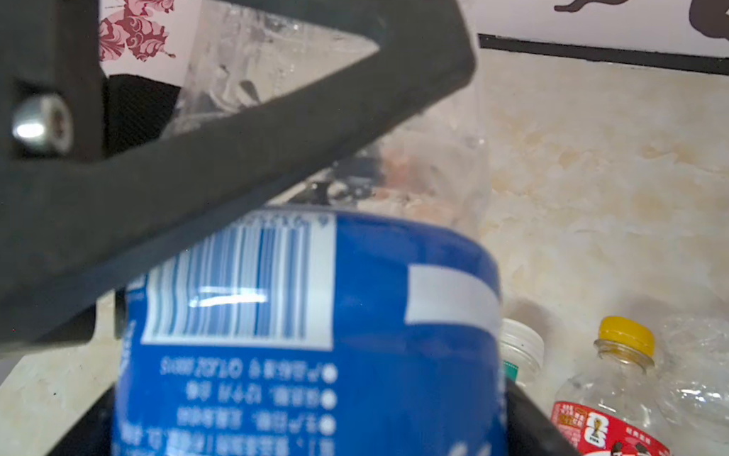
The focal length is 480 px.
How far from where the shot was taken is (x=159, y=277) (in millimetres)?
67

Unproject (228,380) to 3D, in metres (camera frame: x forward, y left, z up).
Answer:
(0.065, 0.018, -0.018)

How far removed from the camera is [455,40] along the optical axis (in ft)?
0.259

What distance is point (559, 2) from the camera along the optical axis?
0.516m

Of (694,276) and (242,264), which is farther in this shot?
(694,276)

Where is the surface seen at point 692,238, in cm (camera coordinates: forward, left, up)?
(39.5, -24.1, -0.2)

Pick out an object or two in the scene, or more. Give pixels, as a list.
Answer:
- clear blue-labelled bottle [310, 392]

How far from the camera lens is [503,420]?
0.083 m

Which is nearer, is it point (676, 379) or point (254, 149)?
point (254, 149)

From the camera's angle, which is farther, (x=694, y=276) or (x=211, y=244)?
(x=694, y=276)

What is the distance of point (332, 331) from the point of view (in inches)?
2.61

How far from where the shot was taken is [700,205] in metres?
0.404

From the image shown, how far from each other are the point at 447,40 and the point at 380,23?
0.012 m

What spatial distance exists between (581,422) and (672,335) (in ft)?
0.253

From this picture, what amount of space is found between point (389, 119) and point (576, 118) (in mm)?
457

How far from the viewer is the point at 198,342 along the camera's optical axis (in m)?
0.066

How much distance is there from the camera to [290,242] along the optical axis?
67 mm

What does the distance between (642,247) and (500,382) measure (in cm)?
37.3
